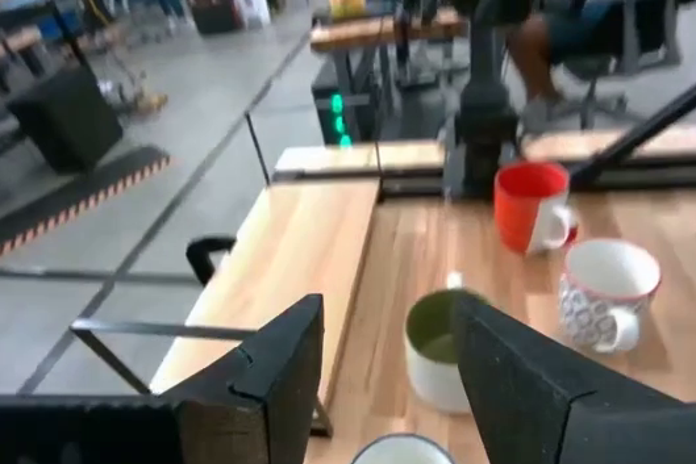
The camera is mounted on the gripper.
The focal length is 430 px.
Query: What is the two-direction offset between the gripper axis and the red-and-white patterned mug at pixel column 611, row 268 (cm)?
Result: right by 24.9 centimeters, down by 11.9 centimeters
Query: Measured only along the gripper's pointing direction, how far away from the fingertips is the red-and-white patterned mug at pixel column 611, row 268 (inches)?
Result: approx. 11.8 inches
